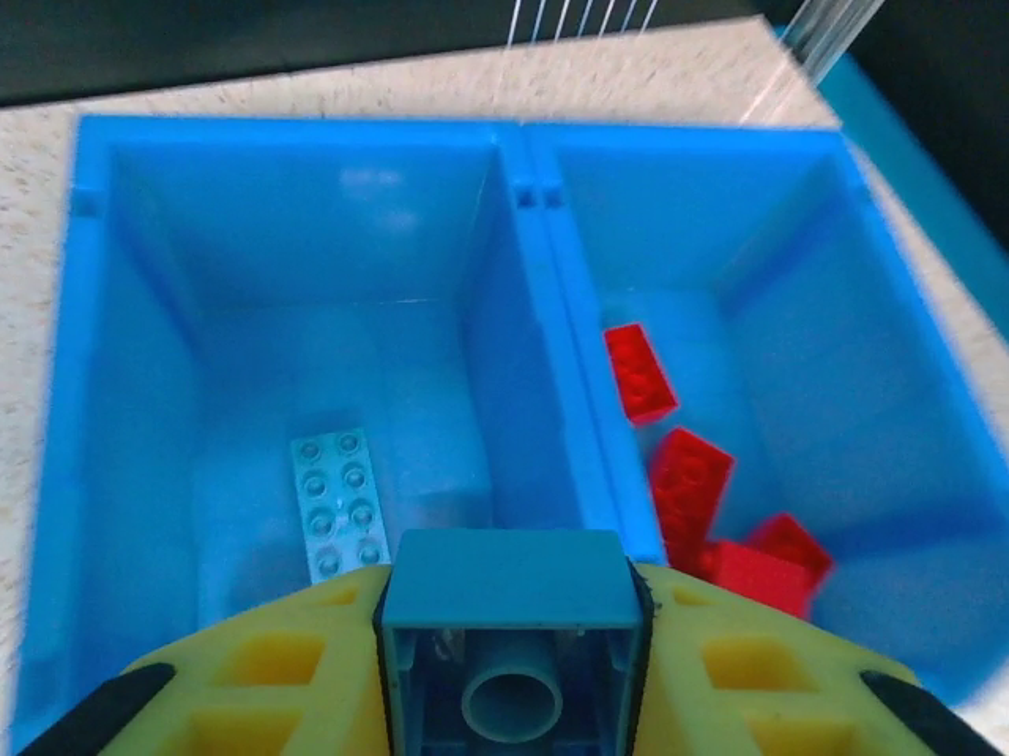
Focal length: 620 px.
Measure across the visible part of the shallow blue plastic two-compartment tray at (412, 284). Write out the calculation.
Physical size ≈ 30.0 cm
Edge pixels: (48, 431), (986, 431)
Apparent size = 986 - 48 = 938 px
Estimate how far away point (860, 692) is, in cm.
5.8
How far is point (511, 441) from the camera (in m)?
0.246
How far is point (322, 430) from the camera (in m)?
0.280
